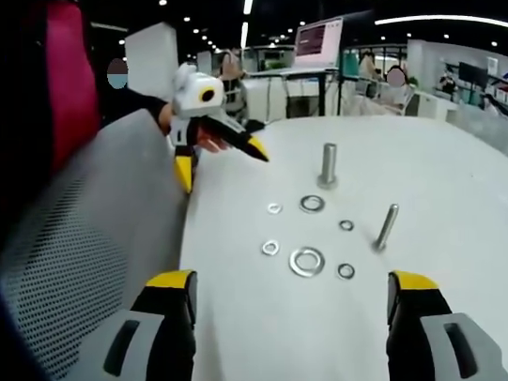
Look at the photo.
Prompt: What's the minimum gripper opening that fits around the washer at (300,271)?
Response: 35 mm.

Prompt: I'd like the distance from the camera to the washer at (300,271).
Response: 183 mm.

